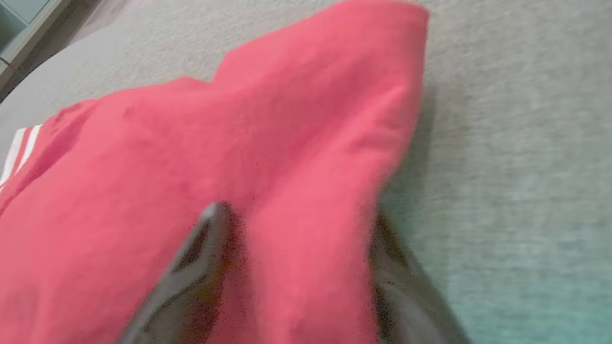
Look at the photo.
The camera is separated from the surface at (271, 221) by 9.7 centimetres.
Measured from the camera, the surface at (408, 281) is 8.0 centimetres away.
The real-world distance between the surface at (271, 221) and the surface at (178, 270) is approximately 2.4 centimetres.
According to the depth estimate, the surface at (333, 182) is 9.2 centimetres from the camera.
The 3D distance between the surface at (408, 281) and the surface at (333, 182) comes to 2.6 centimetres.
